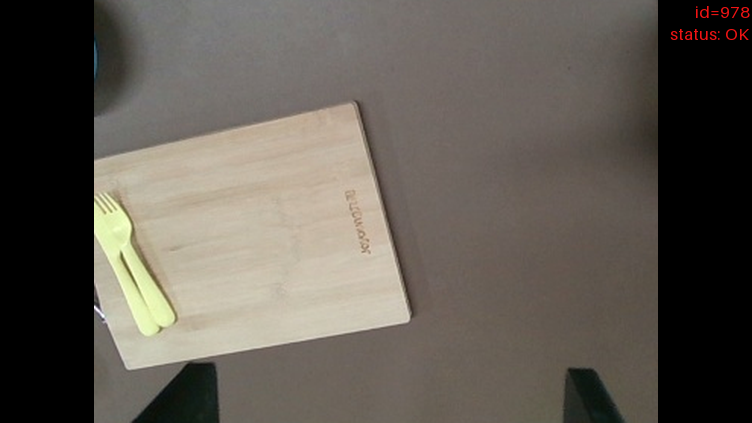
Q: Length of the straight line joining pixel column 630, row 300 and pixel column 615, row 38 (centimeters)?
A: 27.4 cm
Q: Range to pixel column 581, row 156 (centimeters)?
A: 56.4 cm
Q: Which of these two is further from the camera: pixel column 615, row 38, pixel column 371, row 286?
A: pixel column 371, row 286
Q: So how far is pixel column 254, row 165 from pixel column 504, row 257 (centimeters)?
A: 27.2 cm
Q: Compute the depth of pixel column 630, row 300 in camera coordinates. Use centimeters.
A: 60.9 cm
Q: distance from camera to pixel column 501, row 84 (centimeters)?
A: 55.0 cm
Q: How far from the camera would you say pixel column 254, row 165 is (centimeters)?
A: 59.5 cm
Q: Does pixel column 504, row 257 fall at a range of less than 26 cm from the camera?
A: no
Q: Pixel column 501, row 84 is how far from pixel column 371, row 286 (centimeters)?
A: 24.6 cm
